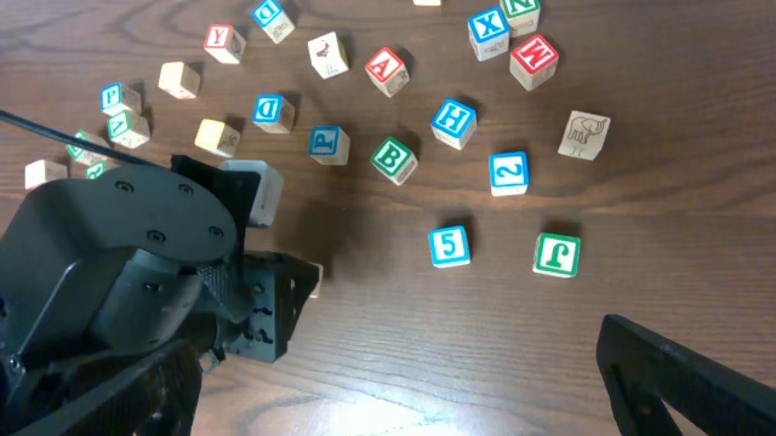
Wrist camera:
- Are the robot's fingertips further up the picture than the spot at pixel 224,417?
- Yes
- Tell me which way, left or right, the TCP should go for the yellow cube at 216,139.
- Left
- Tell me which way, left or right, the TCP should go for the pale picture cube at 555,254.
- Right
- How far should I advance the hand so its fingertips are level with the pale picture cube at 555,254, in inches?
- About 7.7 in
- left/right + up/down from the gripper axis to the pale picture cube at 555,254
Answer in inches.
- Right 5.2 in, then down 3.3 in
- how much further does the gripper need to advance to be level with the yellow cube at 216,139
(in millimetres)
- About 339 mm
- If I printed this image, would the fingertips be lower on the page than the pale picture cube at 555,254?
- Yes
